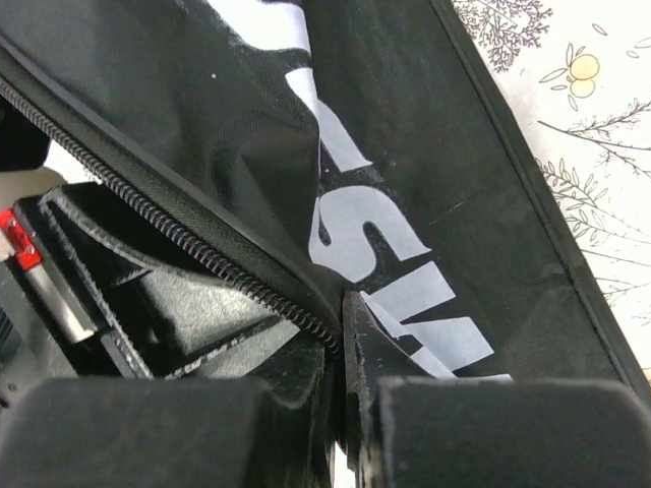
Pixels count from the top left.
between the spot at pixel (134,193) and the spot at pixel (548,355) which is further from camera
The spot at pixel (548,355).
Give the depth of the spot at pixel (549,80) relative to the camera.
176 mm.
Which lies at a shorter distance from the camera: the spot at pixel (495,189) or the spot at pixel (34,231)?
The spot at pixel (34,231).
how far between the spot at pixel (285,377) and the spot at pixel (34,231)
114 mm.
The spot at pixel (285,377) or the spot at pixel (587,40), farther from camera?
The spot at pixel (587,40).
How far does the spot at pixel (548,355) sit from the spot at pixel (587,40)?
132 mm.
